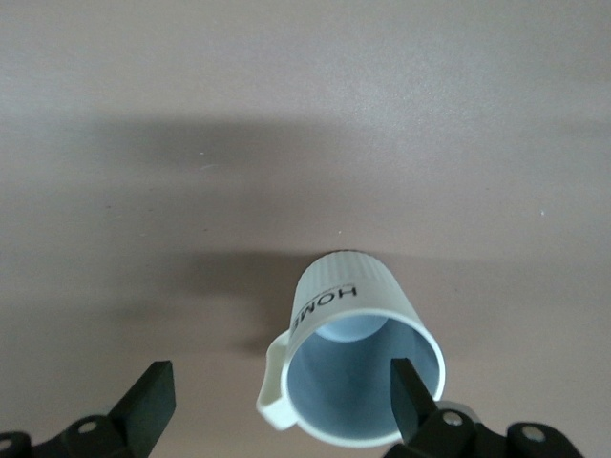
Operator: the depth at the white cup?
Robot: 226 millimetres
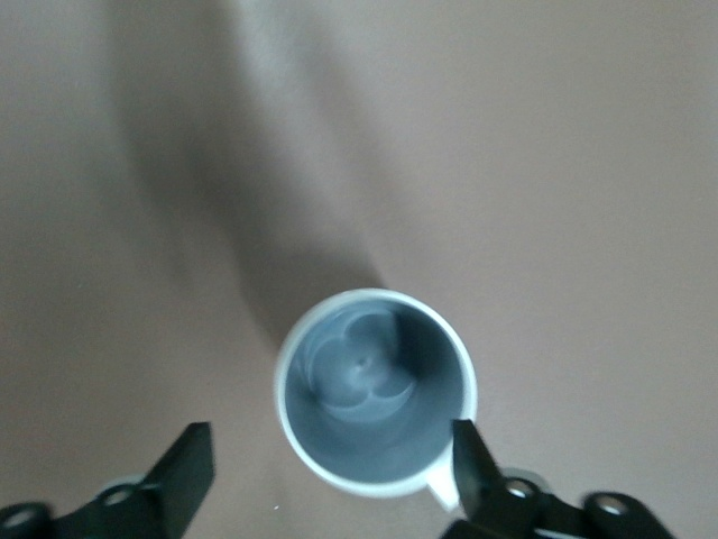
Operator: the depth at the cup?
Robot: 259 millimetres
